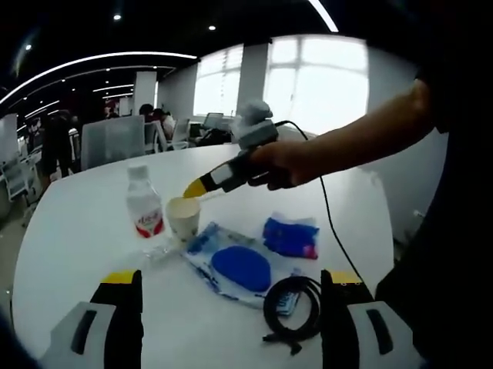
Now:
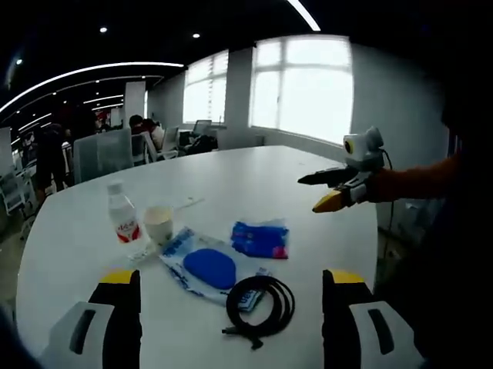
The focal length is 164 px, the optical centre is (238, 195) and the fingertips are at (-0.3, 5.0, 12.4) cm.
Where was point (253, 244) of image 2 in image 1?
[285, 243]
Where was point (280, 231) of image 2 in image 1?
[311, 229]
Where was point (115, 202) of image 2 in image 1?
[137, 189]
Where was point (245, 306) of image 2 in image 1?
[285, 310]
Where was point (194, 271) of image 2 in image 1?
[225, 272]
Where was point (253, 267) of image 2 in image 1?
[287, 267]
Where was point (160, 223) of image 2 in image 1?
[188, 216]
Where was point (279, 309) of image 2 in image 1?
[316, 311]
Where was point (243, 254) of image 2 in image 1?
[277, 253]
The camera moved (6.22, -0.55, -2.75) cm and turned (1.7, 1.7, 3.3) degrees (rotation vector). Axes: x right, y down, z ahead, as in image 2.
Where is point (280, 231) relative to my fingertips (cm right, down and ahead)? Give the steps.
In image 1: (311, 229)
Lens distortion: too large to triangulate
Depth by eye: about 36.7 cm
Right of the camera: about 9.6 cm
Down from the camera: about 8.3 cm
Offset = (right, down, depth) - fingertips = (9.6, 8.3, 36.7) - (-0.3, 5.0, 12.4) = (9.9, 3.3, 24.3) cm
Between the fingers? no
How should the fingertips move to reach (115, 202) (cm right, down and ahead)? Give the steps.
In image 1: (137, 189)
Lens distortion: too large to triangulate
Depth by eye: about 22.4 cm
Right of the camera: about -21.2 cm
Down from the camera: about 1.2 cm
Offset = (right, down, depth) - fingertips = (-21.2, 1.2, 22.4) - (-0.3, 5.0, 12.4) = (-20.9, -3.8, 10.0) cm
Between the fingers? no
